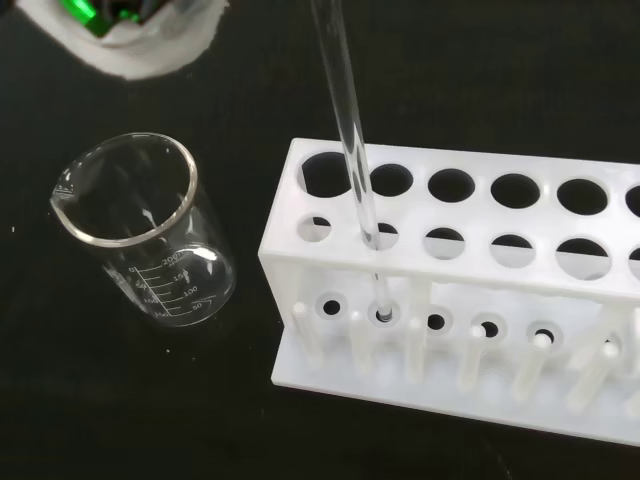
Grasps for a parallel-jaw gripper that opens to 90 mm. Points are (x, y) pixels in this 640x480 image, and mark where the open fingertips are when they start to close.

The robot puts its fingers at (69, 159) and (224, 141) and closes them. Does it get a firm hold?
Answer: No

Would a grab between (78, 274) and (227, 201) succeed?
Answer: Yes

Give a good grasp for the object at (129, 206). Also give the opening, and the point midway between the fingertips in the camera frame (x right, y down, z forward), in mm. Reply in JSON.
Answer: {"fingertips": [[65, 266], [222, 177]], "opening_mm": 90, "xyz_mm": [-91, -11, 316]}

